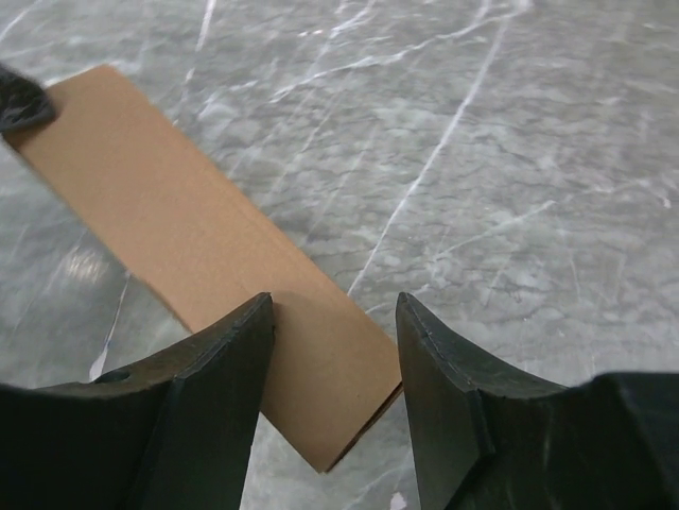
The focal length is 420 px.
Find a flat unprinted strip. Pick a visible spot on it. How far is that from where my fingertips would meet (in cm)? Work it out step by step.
Where the fingertips would meet: pixel (332, 304), depth ≈ 14.9 cm
Flat unprinted strip: pixel (191, 234), depth ≈ 15.5 cm
Ahead = object depth - fingertip depth = 15.5 - 14.9 = 0.6 cm
Right of the fingertips ≈ -5.3 cm
Down from the fingertips ≈ -2.5 cm
Distance = sqrt(ahead^2 + right^2 + down^2) = sqrt(0.6^2 + (-5.3)^2 + (-2.5)^2) = 5.9 cm
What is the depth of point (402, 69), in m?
0.296
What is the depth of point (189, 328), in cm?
14.5
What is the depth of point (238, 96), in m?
0.280
